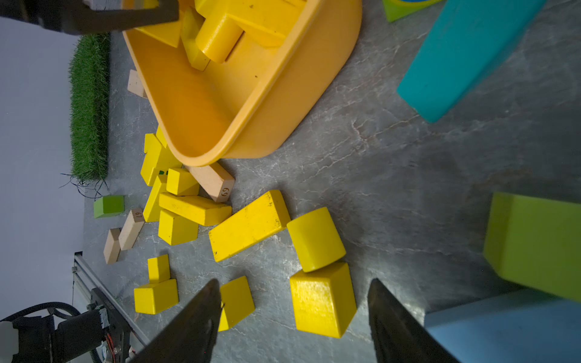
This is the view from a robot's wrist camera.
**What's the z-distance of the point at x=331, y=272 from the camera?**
Roughly 123 mm from the viewpoint.

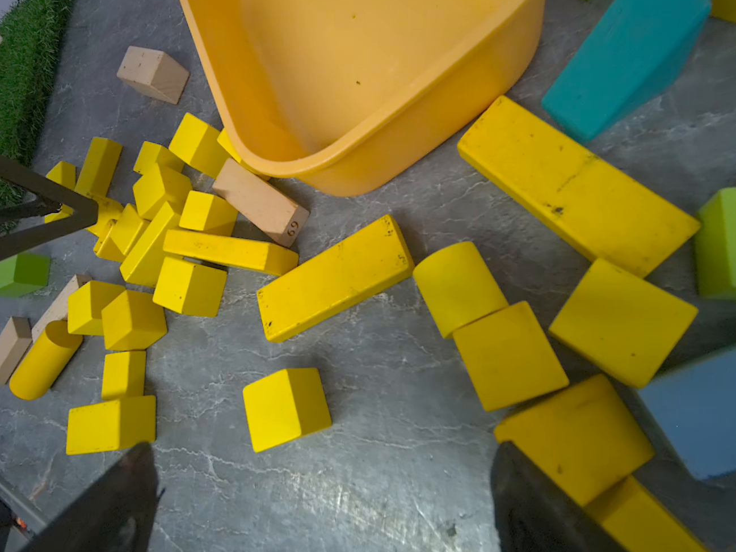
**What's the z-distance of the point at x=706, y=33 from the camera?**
Roughly 171 mm from the viewpoint.

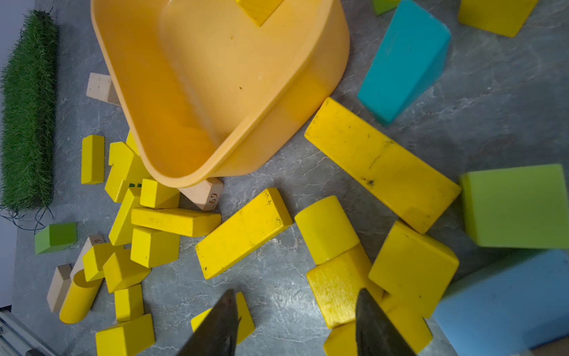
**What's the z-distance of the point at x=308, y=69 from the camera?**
Roughly 113 mm from the viewpoint.

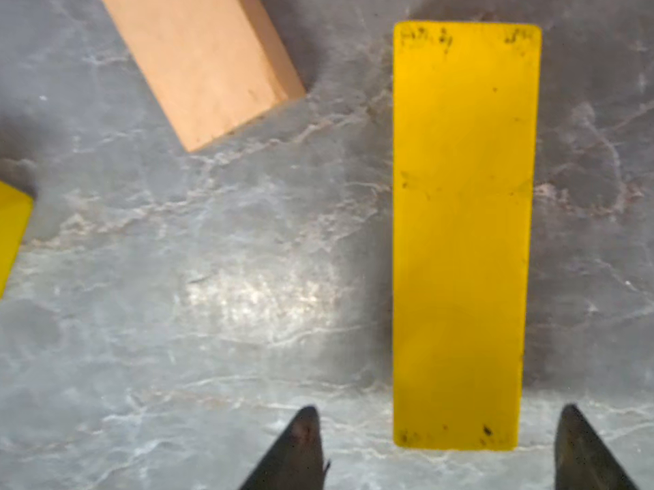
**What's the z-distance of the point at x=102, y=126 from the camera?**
Roughly 120 mm from the viewpoint.

